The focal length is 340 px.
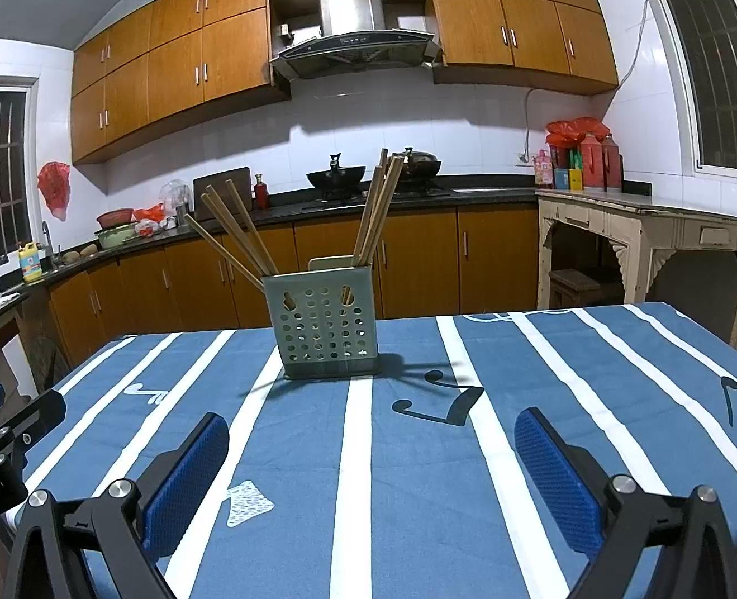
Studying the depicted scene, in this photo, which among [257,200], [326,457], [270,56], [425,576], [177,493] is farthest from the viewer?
[257,200]

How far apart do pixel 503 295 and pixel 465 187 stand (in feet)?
2.542

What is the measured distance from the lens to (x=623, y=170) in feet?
5.281

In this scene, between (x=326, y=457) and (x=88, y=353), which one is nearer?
(x=326, y=457)

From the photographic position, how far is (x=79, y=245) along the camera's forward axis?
1.837m

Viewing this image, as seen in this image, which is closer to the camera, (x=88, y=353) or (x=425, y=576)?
(x=425, y=576)

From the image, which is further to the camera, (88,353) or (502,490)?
(88,353)

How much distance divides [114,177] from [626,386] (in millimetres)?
3100

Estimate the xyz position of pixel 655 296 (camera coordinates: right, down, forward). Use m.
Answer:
(0.938, -0.022, 0.838)

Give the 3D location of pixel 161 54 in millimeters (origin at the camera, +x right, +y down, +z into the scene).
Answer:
(-1278, -1534, 1434)

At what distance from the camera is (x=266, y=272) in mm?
398

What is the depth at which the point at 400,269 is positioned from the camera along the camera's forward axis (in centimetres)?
163.3

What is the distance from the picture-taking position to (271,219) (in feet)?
5.159

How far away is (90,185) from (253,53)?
164.4 centimetres

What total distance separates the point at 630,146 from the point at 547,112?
603mm

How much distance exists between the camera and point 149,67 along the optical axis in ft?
4.794

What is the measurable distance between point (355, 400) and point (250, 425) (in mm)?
127

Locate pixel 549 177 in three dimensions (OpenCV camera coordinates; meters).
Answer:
(1.126, -0.776, 1.852)

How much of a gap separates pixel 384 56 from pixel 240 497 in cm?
206.5

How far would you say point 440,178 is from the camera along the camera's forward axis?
2007 mm

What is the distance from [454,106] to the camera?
1.862 metres

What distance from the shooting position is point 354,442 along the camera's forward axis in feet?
1.061

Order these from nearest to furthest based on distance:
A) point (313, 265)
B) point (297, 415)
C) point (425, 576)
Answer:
point (425, 576), point (297, 415), point (313, 265)
